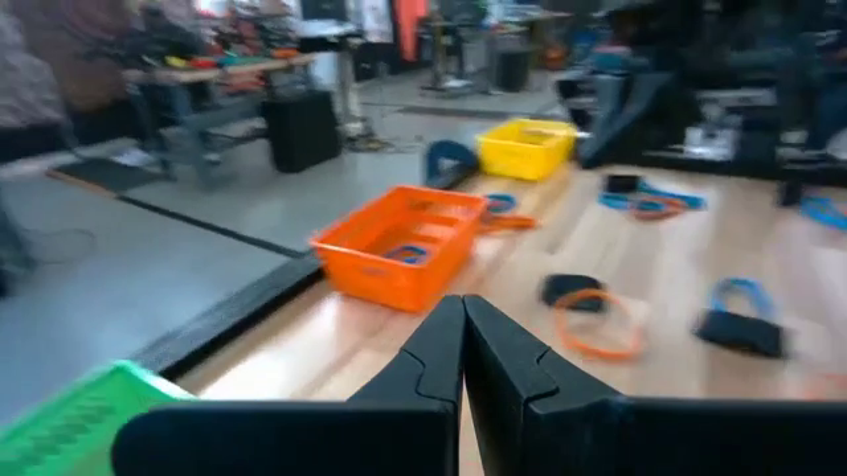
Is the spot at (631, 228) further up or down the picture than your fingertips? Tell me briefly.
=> The spot at (631, 228) is further up in the picture.
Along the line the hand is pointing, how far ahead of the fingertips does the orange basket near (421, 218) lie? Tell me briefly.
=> 361 mm more.
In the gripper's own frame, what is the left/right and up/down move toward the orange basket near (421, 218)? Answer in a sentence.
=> Go 17 mm left and 84 mm down.
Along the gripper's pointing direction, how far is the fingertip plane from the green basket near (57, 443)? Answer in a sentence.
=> That'd be 77 mm.
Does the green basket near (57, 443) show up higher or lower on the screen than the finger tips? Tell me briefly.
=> In the image, the green basket near (57, 443) appears lower than the finger tips.
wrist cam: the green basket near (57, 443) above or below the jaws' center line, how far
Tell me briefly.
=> Looks like 122 mm down.
